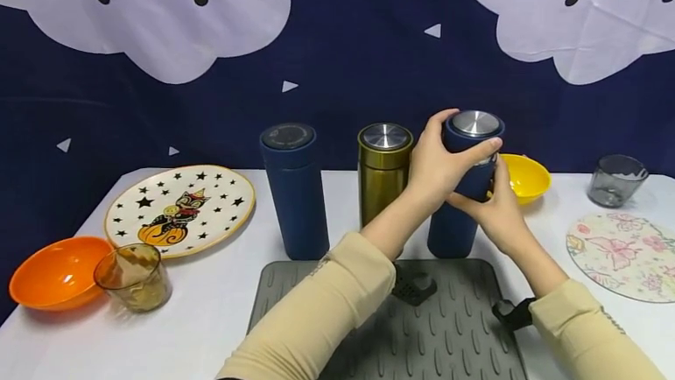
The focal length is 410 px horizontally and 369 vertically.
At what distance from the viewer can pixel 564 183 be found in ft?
2.266

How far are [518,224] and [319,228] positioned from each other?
0.862 ft

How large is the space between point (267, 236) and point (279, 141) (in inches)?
8.76

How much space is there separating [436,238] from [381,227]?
0.221 m

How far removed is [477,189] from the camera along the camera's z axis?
474 millimetres

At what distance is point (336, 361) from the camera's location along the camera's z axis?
0.476 meters

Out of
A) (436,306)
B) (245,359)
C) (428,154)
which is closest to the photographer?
(245,359)

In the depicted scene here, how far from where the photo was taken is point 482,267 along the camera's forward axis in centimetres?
56.1

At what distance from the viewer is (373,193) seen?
19.84 inches

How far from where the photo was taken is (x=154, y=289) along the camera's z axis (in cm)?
53.2

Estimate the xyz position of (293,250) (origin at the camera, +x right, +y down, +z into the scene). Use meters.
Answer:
(-0.061, 0.093, 0.594)

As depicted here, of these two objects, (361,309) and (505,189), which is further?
(505,189)

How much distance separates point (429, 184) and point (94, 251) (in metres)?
0.462

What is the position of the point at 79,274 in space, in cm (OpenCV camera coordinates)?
(-33.1, 11.9, 56.6)

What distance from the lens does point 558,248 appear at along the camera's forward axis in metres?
0.585

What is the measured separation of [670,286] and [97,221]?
81.9cm

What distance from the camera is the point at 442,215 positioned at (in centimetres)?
55.8

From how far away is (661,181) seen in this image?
0.686 m

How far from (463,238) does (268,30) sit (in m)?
0.416

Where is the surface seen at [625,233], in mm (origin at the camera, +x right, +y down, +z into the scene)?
(436, 73, 598)

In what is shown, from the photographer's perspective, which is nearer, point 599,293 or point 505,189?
point 505,189

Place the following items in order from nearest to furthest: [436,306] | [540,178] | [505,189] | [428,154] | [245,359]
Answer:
[245,359]
[428,154]
[505,189]
[436,306]
[540,178]

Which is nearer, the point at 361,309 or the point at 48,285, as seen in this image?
the point at 361,309
